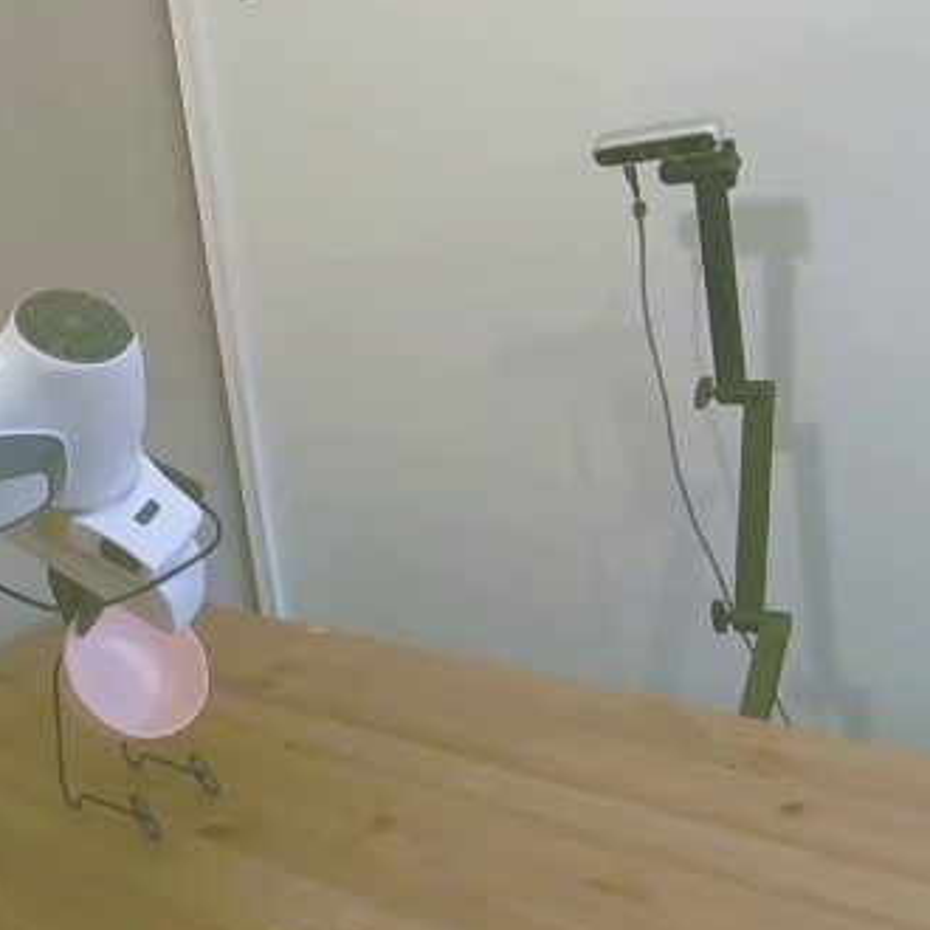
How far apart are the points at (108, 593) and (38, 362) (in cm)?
24.0
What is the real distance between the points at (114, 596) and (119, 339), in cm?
23.5
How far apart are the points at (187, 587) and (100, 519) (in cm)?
8.6
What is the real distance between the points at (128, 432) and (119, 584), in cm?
15.3
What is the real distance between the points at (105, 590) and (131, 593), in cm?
2.7
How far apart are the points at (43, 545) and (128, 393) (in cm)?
20.1
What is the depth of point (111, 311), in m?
0.67
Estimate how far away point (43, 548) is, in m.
0.82
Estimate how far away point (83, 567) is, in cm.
81.3
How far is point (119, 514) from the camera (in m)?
0.74
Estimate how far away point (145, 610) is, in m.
0.81
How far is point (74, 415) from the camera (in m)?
0.66
